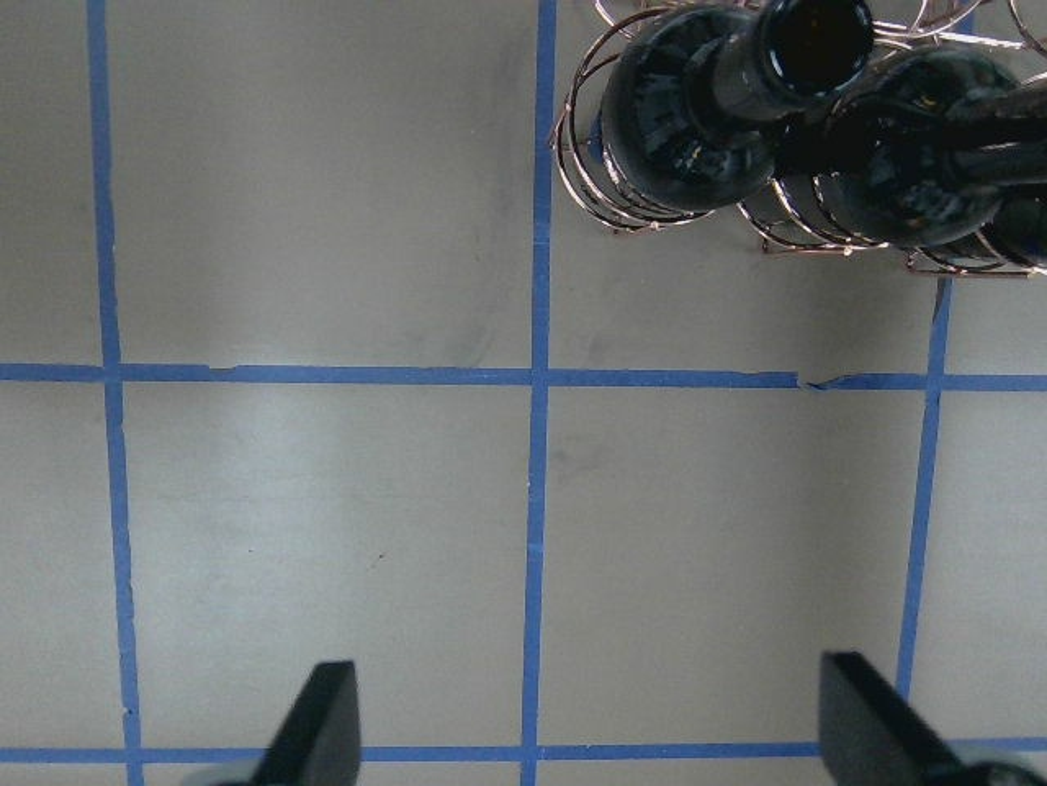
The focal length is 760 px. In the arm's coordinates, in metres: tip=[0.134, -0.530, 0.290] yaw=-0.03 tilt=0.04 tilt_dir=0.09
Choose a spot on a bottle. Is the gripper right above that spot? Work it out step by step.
Bottle: at (925, 146)
Where the gripper would land: (531, 449)
Offset right in the picture ≈ 0.130 m
Offset up in the picture ≈ 0.132 m
Picture right, in the arm's axes = (cos(yaw), sin(yaw)) = (cos(-0.03), sin(-0.03)) = (1.000, -0.030)
Picture up, in the arm's axes = (-sin(yaw), cos(yaw)) = (0.030, 1.000)
Move = offset right · picture right + offset up · picture up = 0.130 · (1.000, -0.030) + 0.132 · (0.030, 1.000) = (0.134, 0.128) m
Target = tip + move = (0.134, -0.530) + (0.134, 0.128) = (0.268, -0.402) m
Distance to move = √(0.134² + 0.128²) = 0.185 m
Lined up (within 0.02 m)? 0.185 ≥ 0.02, so no
